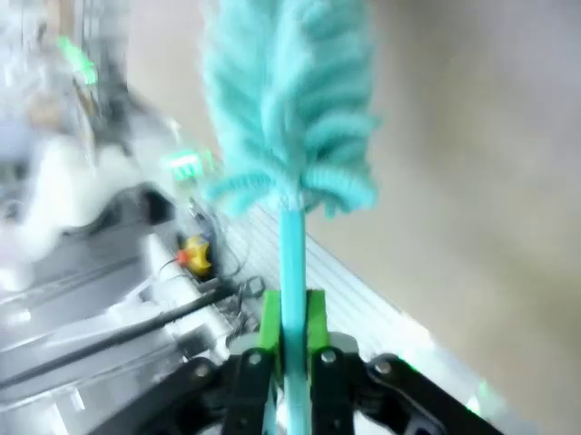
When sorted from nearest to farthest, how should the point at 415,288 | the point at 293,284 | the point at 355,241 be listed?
the point at 293,284, the point at 415,288, the point at 355,241

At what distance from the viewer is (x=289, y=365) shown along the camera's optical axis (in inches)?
4.87

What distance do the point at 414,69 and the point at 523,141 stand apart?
0.106 metres

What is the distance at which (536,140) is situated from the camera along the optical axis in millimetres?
182

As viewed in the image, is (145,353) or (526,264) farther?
(145,353)

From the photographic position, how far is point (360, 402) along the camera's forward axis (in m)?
0.092

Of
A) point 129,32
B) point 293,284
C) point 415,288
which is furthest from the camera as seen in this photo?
point 129,32

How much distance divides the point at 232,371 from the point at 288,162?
0.071 m

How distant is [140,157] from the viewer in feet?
2.444

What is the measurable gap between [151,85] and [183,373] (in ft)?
2.352

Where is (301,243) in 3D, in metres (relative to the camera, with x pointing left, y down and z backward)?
(-0.004, 0.007, -0.121)

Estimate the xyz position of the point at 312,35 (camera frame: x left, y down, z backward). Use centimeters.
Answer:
(-0.8, -6.5, -10.0)

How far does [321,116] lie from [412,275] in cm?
24.1

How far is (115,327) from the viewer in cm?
80.1

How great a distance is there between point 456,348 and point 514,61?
0.264m

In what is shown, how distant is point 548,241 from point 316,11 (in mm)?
227

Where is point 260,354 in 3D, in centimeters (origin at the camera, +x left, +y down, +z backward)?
(1.0, 4.3, -10.2)

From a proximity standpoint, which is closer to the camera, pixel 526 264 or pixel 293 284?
pixel 293 284

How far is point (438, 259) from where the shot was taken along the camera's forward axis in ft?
0.906

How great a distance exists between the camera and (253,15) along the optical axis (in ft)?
0.341

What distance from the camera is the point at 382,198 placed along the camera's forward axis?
12.04 inches

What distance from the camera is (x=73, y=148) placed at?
2.231 feet

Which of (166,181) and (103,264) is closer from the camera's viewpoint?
(166,181)
